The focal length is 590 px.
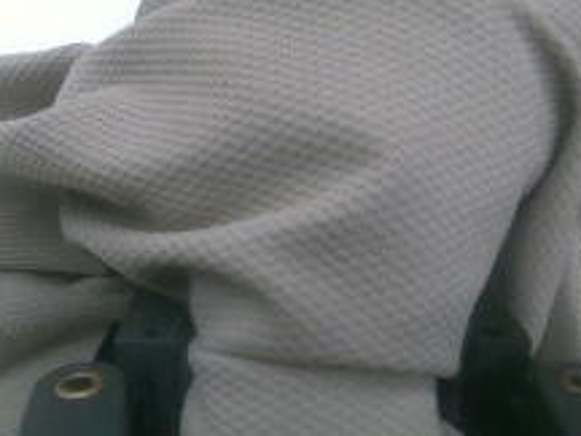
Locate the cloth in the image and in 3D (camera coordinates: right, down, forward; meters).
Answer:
(318, 375), at (0.003, 0.019, 0.070)

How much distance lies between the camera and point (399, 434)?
0.07 m

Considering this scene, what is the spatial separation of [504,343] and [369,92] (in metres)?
0.04

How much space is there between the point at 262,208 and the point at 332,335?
1.8cm

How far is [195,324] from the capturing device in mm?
78

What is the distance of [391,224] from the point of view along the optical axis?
0.229 ft

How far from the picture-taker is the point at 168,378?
0.241 ft

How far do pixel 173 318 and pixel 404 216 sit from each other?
33mm

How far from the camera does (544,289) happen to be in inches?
3.33

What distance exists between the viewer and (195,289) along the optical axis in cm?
7.7

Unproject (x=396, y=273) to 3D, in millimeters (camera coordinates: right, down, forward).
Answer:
(12, 7, 70)

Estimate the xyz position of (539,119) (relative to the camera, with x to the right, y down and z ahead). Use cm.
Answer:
(3.1, -1.2, 7.8)

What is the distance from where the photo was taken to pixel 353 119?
71mm

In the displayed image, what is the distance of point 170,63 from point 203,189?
0.02m

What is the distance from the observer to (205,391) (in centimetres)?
7.1
